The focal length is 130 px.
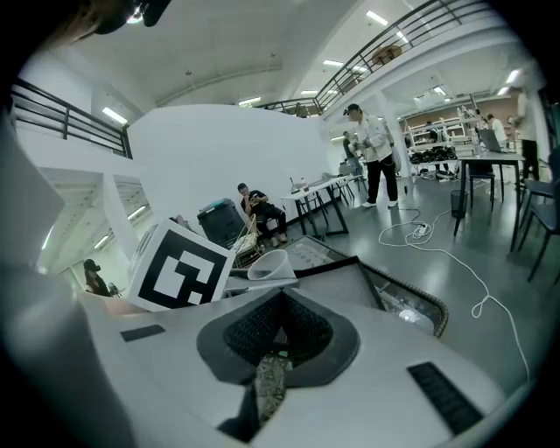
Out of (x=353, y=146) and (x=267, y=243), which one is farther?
(x=267, y=243)

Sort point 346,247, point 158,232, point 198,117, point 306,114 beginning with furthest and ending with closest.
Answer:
1. point 306,114
2. point 198,117
3. point 346,247
4. point 158,232

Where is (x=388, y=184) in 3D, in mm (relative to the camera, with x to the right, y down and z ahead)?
(1663, -621, 1657)

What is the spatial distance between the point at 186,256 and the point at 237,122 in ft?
10.039

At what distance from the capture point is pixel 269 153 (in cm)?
251.6

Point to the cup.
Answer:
(268, 266)

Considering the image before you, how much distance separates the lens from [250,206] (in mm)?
2359

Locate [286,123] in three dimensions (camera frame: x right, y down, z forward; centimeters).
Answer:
(12.8, -222.9, 251.3)

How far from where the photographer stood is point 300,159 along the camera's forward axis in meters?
2.749

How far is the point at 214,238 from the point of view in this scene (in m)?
1.822

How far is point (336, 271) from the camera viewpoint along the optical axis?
0.356 meters

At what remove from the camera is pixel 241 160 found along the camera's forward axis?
2.361 metres

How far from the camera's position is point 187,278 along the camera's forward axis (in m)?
0.081

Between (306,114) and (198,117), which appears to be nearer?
(198,117)

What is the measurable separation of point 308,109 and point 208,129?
169.10 inches

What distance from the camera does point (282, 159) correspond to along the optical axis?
2616mm

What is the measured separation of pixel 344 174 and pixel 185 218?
3.618 m

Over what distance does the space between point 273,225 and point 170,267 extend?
2.621m
